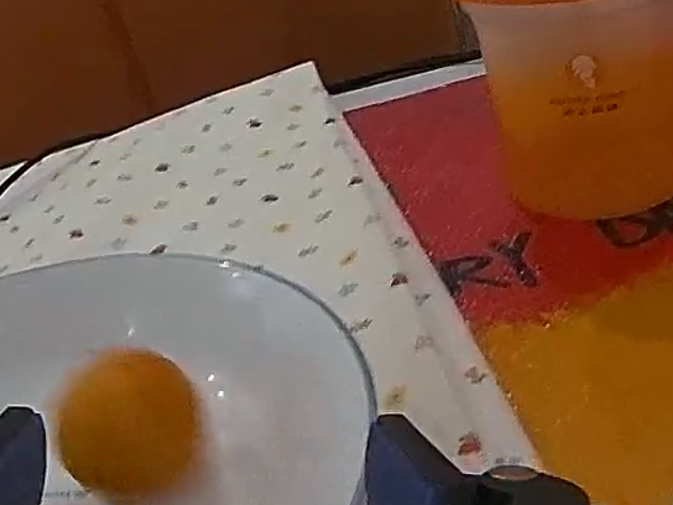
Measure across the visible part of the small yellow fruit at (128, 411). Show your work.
Physical size ~ 4.0 cm
Edge pixels: (128, 348), (128, 496)
Size in the image = 496 - 348 = 148 px
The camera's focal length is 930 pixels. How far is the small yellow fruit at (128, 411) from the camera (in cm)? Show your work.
Depth = focal length * physical size / size in the image = 930 * 4.0 / 148 = 25.1 cm
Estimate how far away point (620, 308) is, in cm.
27.3
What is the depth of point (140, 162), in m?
0.481
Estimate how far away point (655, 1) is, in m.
0.283
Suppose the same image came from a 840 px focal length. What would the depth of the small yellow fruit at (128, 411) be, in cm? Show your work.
Depth = focal length * physical size / size in the image = 840 * 4.0 / 148 = 22.7 cm
